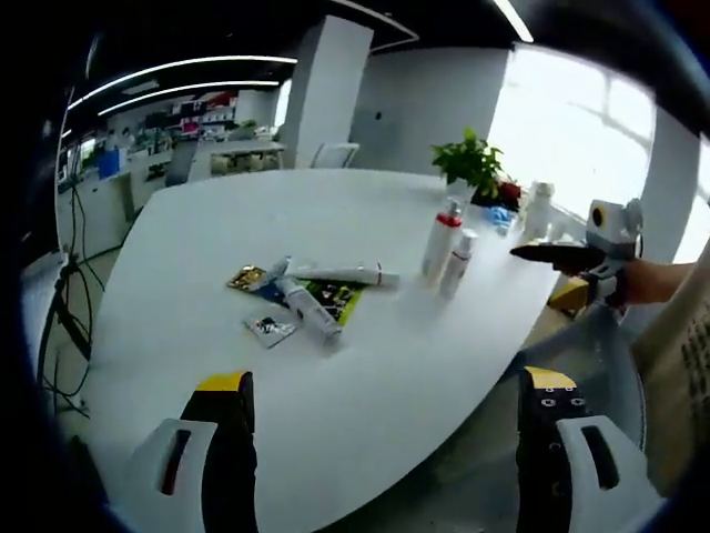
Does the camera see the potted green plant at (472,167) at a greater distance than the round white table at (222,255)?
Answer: Yes.
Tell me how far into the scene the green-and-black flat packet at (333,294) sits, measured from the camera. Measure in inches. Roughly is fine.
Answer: Roughly 14in.
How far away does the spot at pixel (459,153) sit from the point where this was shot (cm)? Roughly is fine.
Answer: Roughly 98cm.
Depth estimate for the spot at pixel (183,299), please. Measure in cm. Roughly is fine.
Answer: Roughly 27cm.
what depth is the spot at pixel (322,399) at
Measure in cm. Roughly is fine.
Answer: Roughly 22cm.
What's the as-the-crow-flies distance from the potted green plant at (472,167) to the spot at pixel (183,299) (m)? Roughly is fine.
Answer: Roughly 1.13m.
